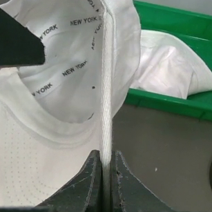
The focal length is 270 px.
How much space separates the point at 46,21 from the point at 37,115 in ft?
0.27

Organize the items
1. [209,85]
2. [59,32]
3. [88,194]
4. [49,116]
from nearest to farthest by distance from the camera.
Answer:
[88,194], [59,32], [49,116], [209,85]

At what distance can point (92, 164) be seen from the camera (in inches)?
4.67

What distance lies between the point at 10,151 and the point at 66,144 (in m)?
0.05

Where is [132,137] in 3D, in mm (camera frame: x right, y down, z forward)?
(50, 60, 515)

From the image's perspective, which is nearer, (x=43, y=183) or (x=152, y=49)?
(x=43, y=183)

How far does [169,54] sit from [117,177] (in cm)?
51.0

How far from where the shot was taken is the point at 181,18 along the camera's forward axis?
0.62 m

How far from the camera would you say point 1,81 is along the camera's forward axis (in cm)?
25.8

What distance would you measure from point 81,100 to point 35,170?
7.1 centimetres

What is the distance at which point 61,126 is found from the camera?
235mm

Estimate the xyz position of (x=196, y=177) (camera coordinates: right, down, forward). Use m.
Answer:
(0.165, 0.130, 0.482)

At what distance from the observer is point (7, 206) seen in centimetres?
22.2

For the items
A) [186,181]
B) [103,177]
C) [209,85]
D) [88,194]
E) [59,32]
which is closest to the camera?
[88,194]

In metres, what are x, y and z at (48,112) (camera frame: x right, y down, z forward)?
(-0.052, 0.006, 0.247)

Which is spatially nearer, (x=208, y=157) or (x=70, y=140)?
(x=70, y=140)

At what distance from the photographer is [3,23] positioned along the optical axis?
143 millimetres

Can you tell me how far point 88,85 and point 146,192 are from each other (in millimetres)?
160

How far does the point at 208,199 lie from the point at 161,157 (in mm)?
110

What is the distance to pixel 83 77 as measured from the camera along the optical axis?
0.789 feet

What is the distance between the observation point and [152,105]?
0.53 metres

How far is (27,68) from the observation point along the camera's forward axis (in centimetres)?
25.6

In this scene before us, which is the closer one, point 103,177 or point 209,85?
point 103,177
